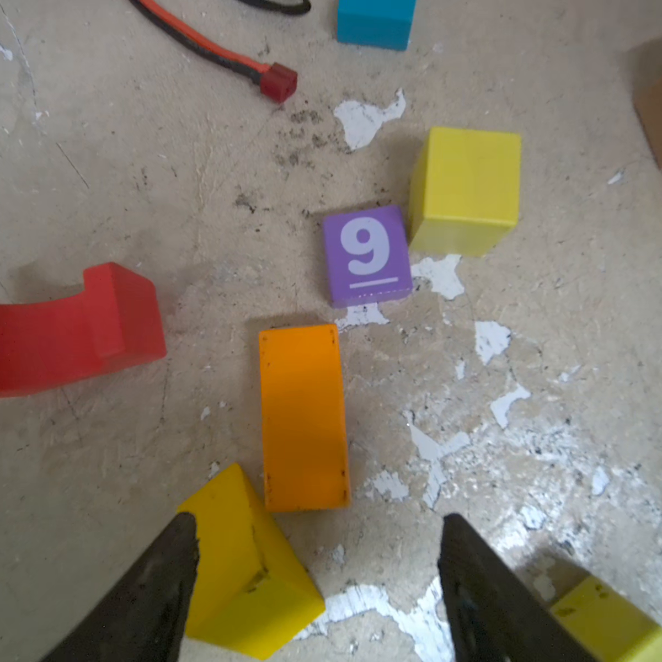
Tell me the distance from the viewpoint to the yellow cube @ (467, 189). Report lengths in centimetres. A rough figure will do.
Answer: 12 centimetres.
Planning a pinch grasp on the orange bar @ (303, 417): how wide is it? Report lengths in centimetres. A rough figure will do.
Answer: 3 centimetres.
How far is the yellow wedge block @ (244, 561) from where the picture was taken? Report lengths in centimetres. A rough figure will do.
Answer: 11 centimetres.
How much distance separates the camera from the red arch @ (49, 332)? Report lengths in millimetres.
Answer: 137 millimetres.
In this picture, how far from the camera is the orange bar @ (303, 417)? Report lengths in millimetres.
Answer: 127 millimetres.
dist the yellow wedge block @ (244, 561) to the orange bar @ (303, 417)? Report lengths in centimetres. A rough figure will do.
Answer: 4 centimetres.
